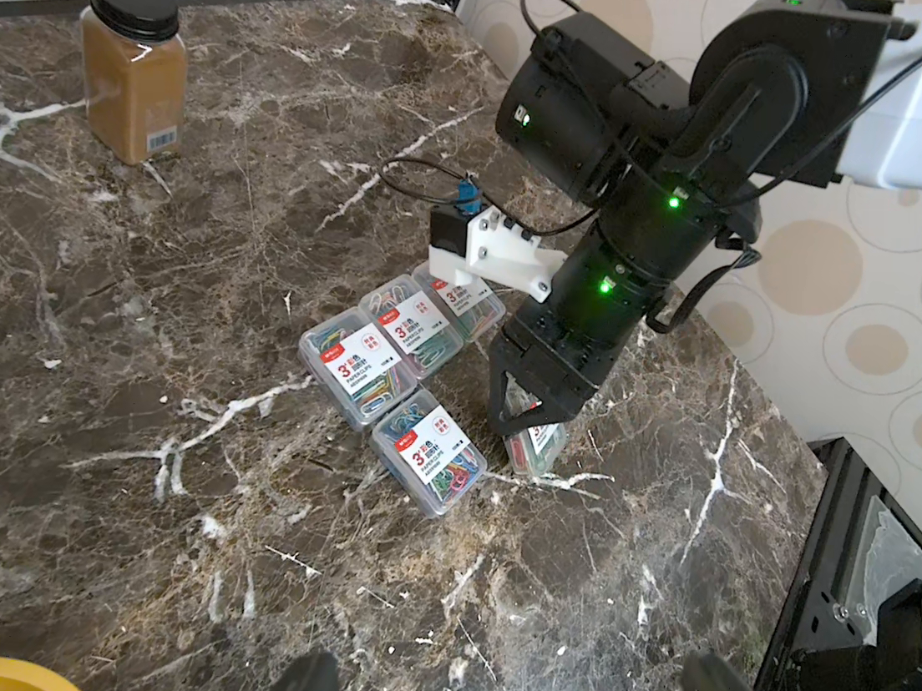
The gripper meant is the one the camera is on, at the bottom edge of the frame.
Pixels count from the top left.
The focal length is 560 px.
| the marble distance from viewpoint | 11.3 inches |
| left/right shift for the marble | left: 9.2 inches |
